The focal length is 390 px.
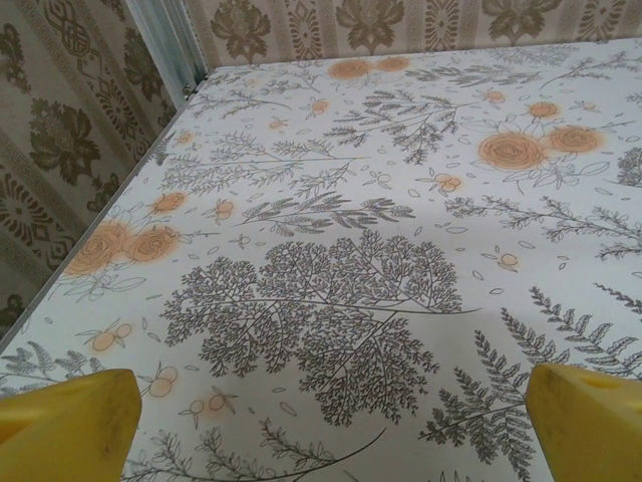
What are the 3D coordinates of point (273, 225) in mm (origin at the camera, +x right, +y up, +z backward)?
(-32, 10, -243)

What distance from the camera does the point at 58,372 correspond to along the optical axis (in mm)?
197

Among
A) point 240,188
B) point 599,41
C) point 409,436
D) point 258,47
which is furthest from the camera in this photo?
point 258,47

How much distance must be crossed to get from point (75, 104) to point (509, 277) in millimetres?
364

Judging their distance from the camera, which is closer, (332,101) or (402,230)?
(402,230)

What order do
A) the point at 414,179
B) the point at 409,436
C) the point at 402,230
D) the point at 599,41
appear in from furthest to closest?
the point at 599,41, the point at 414,179, the point at 402,230, the point at 409,436

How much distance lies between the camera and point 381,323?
0.615 ft

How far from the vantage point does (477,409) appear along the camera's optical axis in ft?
0.51

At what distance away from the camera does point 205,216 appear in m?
0.26

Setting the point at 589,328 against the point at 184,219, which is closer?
the point at 589,328

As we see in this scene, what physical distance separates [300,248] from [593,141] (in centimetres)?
20.2

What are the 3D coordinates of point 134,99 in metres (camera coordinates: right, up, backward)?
(-0.196, 0.147, -0.402)

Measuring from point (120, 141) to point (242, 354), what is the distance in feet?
0.98

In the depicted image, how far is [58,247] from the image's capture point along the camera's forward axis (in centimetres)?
32.1

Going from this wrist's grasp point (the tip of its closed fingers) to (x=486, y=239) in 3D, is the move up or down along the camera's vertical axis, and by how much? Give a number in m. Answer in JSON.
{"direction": "up", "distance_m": 0.036}

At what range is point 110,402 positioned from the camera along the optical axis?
3.28 inches

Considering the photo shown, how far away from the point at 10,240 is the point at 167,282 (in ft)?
0.50

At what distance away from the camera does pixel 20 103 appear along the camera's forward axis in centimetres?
28.8

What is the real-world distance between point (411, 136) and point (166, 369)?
21.9cm

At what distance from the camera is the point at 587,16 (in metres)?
0.35

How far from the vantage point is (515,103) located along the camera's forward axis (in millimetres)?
291

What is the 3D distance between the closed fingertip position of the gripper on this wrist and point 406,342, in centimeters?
9.4

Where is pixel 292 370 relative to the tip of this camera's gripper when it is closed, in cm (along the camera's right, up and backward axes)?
(-1.6, -2.4, -8.5)

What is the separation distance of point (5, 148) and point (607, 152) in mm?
409

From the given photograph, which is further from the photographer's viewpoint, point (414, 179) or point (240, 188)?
point (240, 188)

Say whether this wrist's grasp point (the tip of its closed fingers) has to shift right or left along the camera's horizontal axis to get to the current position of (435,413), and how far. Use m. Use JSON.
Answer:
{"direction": "right", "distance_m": 0.043}

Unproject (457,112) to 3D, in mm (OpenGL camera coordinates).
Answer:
(101, 97, -294)
